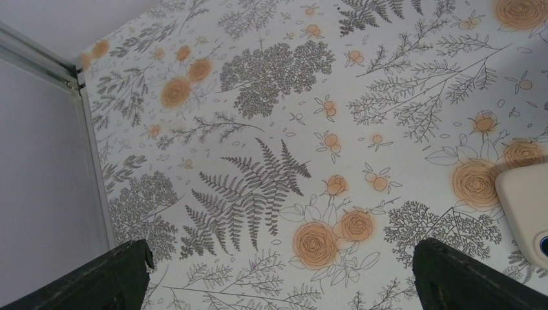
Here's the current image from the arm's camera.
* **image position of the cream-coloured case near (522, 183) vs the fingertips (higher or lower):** Higher
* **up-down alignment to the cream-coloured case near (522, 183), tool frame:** Down: 42 mm
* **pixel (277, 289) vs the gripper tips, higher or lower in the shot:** Lower
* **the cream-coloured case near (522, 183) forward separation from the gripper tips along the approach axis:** 120 mm
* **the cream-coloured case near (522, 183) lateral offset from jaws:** Right: 193 mm
